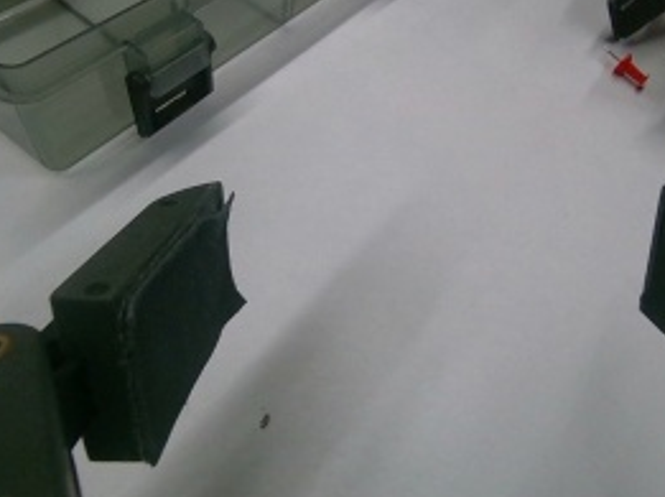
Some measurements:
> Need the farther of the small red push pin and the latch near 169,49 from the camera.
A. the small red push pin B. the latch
A
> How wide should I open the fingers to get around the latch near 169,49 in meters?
0.028 meters.
